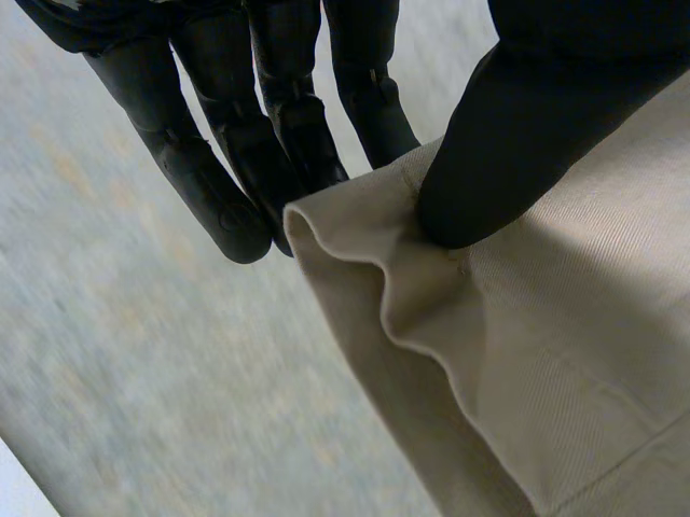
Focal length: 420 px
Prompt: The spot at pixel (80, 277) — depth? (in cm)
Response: Approx. 45.9 cm.

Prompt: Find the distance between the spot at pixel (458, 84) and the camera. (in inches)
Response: Approx. 20.8 in.

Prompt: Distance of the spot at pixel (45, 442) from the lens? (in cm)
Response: Approx. 45.9 cm.

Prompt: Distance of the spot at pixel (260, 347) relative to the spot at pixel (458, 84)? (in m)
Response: Approx. 0.403 m.

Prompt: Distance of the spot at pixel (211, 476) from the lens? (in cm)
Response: Approx. 48.0 cm.

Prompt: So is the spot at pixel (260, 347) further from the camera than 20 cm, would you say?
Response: Yes.

